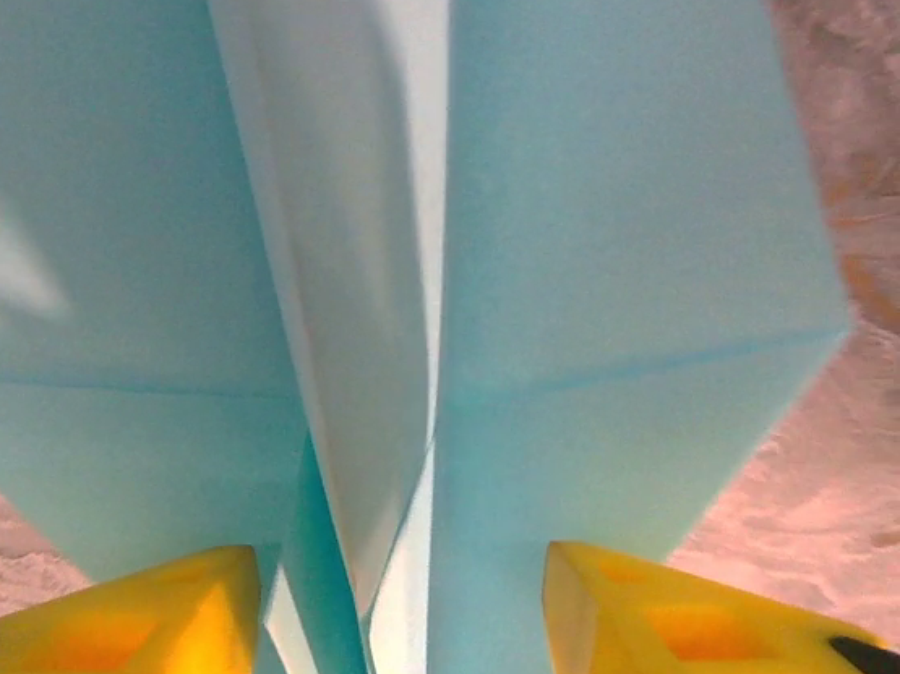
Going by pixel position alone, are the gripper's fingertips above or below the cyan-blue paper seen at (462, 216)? below
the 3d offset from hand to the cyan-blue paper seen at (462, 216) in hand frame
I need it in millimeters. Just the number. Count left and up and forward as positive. -10, 47, 27
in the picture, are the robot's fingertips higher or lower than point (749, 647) higher
